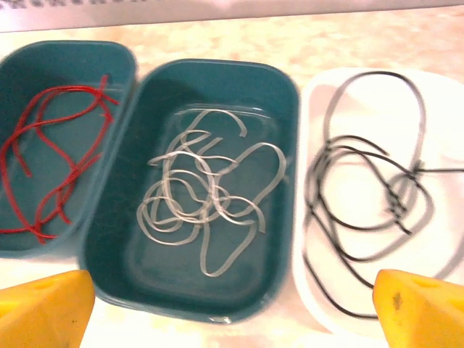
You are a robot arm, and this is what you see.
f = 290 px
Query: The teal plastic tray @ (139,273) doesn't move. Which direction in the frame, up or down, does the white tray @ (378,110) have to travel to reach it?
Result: down
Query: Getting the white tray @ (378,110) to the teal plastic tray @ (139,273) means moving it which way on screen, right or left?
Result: left
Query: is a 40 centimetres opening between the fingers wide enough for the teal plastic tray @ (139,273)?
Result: yes
